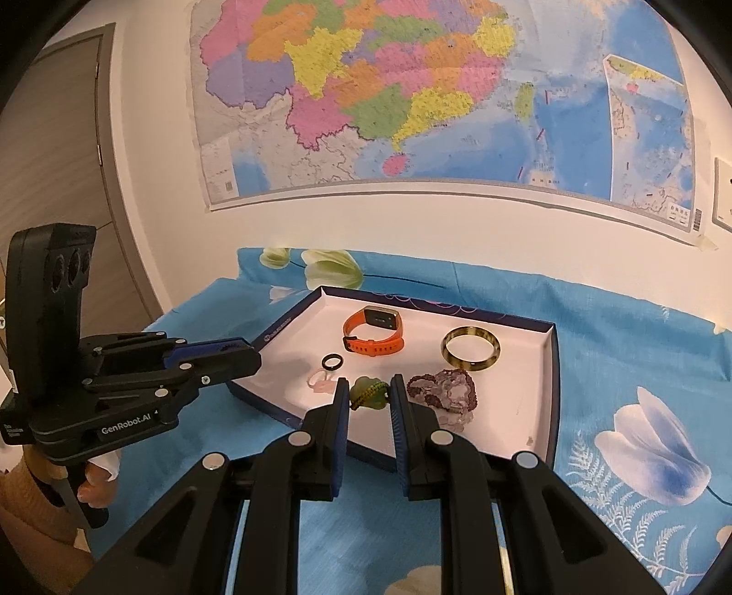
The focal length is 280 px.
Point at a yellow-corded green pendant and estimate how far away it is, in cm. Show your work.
Position in the image: (368, 394)
Edge pixels: (369, 377), (369, 408)
Size in pixels = 408 − 377 = 31 px
True size ≈ 1.4 cm
Depth = focal length × true size ÷ size in pixels = 280 × 1.4 ÷ 31 = 12.6 cm
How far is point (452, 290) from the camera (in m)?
0.35
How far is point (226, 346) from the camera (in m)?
0.16
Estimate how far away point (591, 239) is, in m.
0.25
